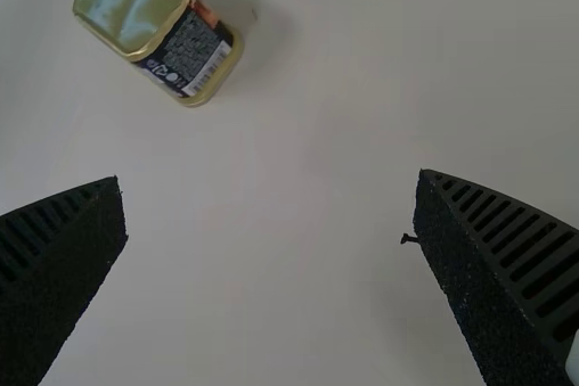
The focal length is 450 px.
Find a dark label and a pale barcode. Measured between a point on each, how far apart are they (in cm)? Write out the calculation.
Dark label: at (178, 52), depth ≈ 23.4 cm
Pale barcode: at (206, 72), depth ≈ 25.4 cm
Gap across the image ≈ 1.2 cm
Depth gap = 25.4 - 23.4 = 2.0 cm
Total distance = √(gap across the image² + depth gap²) = √(1.2² + 2.0²) = 2.3 cm
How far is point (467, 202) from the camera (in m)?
0.103
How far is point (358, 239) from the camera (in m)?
0.194
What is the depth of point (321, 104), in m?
0.225
